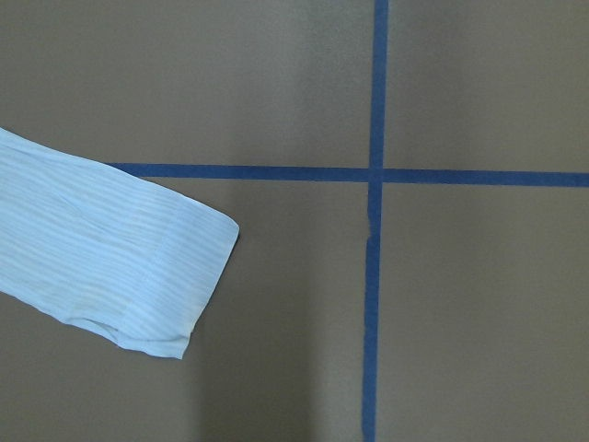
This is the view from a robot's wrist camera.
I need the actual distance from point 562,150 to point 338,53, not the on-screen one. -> 17.1 centimeters.
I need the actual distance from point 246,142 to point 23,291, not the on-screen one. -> 20.7 centimeters.
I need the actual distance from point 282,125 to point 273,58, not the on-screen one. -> 5.1 centimeters.
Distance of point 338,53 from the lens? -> 31.0 centimeters.
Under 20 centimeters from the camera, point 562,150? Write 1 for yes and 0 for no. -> 0
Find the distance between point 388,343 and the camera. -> 30.0 centimeters.
